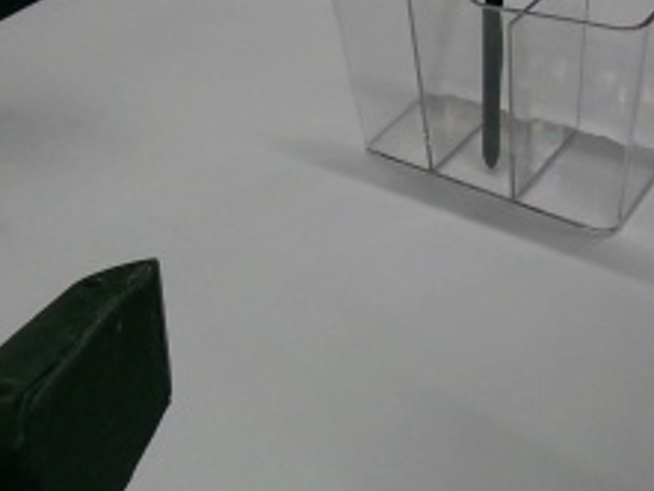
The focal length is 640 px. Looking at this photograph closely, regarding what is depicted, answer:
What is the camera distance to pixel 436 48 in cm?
23.6

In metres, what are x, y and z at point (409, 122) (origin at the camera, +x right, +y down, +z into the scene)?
(0.036, -0.053, 0.274)

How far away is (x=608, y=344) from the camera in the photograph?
0.206 meters

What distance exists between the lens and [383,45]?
25.4 centimetres

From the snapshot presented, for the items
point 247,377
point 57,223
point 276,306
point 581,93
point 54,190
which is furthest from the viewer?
point 54,190

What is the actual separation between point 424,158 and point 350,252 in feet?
0.186

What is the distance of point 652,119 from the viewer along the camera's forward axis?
21.5 cm

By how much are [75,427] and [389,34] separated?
0.688 ft

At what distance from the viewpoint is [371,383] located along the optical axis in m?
0.216

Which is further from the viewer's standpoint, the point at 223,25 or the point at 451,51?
the point at 223,25

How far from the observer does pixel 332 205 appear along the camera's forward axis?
0.943 ft

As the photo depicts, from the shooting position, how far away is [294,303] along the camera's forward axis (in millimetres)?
249

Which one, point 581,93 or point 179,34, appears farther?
point 179,34

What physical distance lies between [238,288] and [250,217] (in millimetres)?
43

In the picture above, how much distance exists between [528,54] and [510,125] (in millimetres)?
32

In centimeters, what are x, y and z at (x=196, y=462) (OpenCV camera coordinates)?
(-4.1, 7.0, 20.8)

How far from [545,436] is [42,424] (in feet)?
0.522

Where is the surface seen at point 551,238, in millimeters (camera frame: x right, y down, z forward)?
(88, -3, 245)

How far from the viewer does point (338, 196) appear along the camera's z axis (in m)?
0.290

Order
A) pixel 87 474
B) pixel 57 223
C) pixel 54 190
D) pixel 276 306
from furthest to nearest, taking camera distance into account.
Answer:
pixel 54 190, pixel 57 223, pixel 276 306, pixel 87 474

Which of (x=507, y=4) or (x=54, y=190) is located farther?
(x=54, y=190)

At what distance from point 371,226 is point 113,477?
7.88 inches

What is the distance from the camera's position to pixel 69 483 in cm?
7.1
